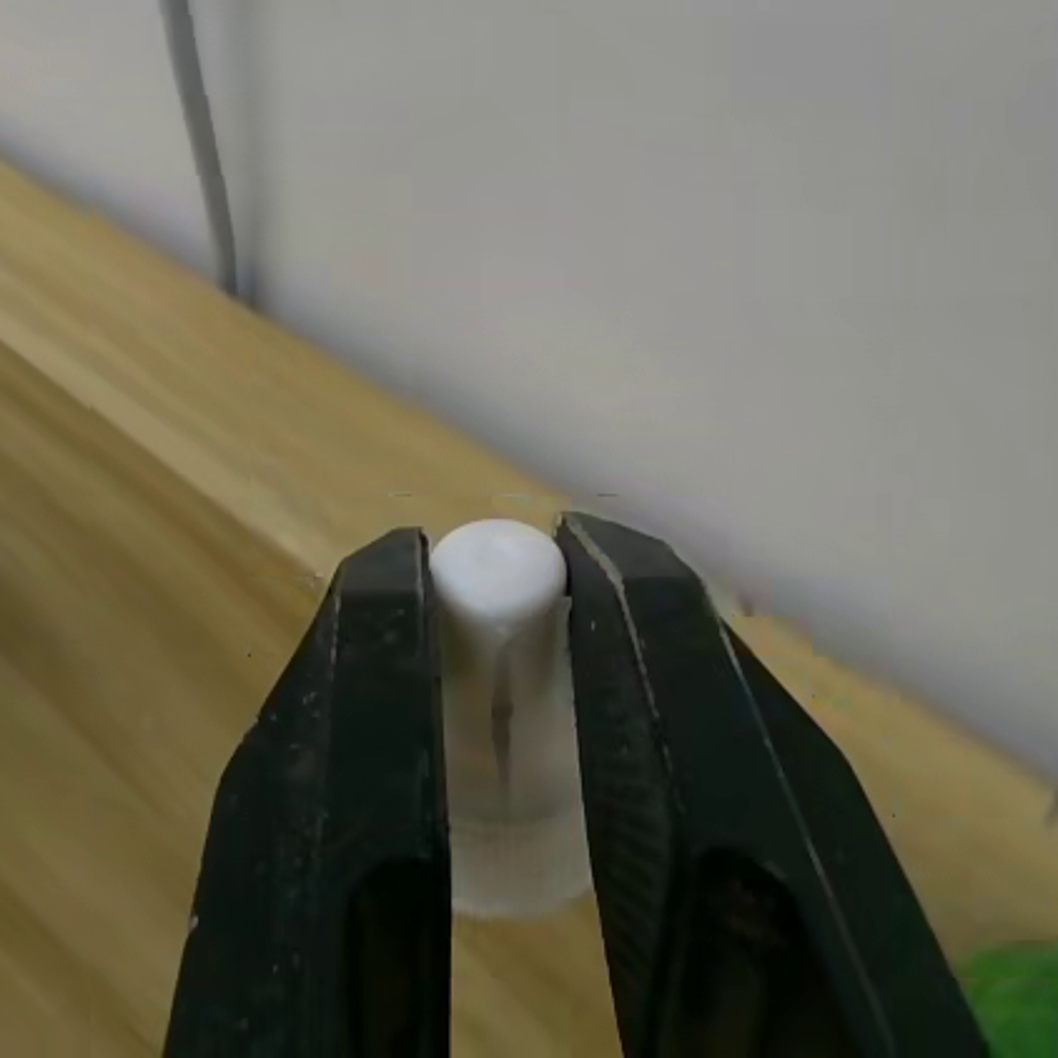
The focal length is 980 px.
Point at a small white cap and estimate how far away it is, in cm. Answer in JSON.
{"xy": [502, 607], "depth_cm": 8.9}
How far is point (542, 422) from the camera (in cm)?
25.9
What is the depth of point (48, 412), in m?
0.272
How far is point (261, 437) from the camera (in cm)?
26.5
